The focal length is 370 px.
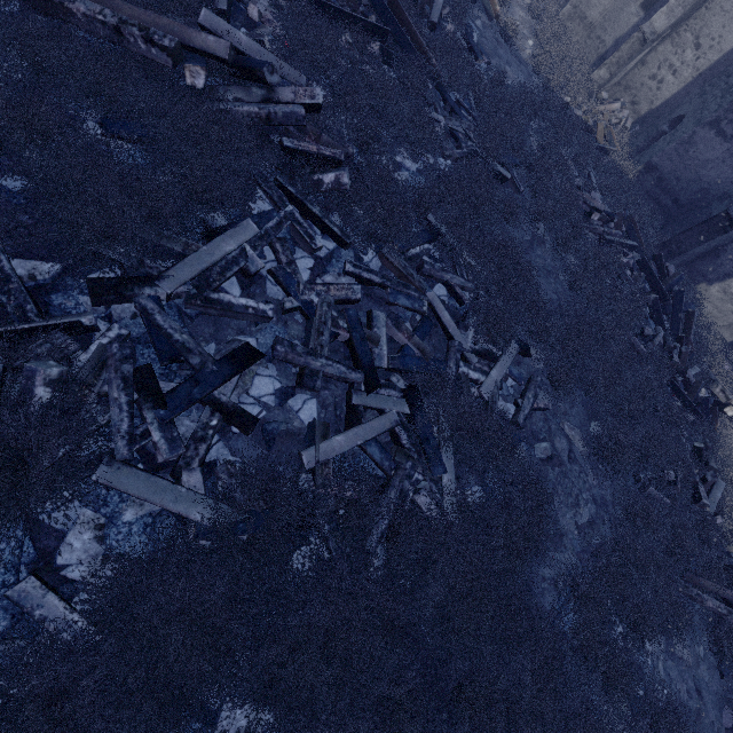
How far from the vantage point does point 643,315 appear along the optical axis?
31.4ft

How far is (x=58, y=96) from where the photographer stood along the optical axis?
3598mm

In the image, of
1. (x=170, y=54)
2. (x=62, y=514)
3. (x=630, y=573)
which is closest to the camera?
(x=62, y=514)

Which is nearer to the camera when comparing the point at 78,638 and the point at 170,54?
the point at 78,638

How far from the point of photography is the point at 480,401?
5.18 m

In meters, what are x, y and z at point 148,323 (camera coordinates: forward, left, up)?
(3.57, 2.13, 0.42)

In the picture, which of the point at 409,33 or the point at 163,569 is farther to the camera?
the point at 409,33

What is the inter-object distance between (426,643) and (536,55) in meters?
16.3

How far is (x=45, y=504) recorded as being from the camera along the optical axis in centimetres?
285

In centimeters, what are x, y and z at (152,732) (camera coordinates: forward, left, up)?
(267, 156, -267)

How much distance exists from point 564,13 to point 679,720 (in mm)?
22185

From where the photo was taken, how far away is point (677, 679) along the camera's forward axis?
230 inches

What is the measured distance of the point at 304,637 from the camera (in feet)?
10.6

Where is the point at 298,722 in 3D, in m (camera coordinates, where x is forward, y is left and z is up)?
(3.08, 0.57, -2.99)

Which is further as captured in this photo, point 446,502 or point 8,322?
point 446,502

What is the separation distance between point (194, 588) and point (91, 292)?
108 inches

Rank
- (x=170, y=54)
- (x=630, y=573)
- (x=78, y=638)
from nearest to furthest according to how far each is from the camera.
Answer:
(x=78, y=638)
(x=170, y=54)
(x=630, y=573)

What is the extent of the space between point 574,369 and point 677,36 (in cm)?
1505

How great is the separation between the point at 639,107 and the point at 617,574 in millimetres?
17800

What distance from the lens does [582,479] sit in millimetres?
6254

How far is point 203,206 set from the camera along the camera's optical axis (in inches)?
167

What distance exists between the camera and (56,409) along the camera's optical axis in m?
2.90

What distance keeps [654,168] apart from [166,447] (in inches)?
651
